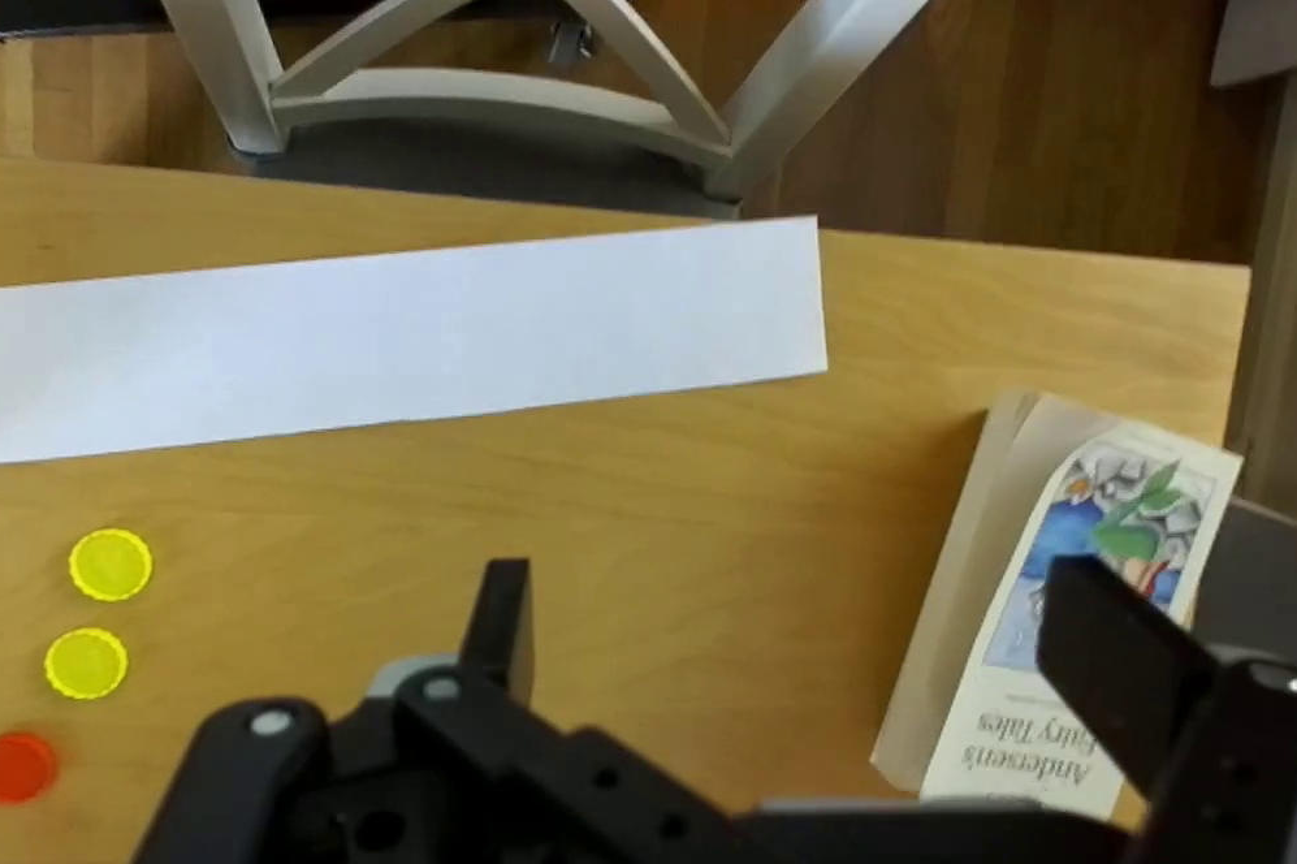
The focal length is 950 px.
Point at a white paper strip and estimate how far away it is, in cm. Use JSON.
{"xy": [362, 332], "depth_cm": 42.5}
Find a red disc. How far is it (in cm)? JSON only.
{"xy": [16, 765], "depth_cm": 42.4}
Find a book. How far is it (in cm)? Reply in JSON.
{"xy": [1003, 682], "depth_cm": 45.0}
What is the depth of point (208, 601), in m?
0.434
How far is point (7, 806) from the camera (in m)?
0.432
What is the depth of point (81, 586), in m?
0.418
